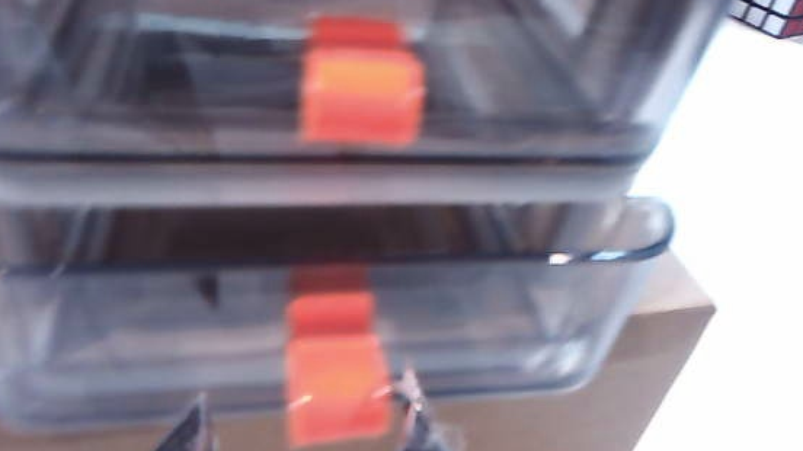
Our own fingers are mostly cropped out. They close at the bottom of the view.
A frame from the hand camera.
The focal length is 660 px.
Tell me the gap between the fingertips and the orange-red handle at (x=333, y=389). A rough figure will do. From the end effector fingertips to the orange-red handle at (x=333, y=389) it is 18 millimetres.
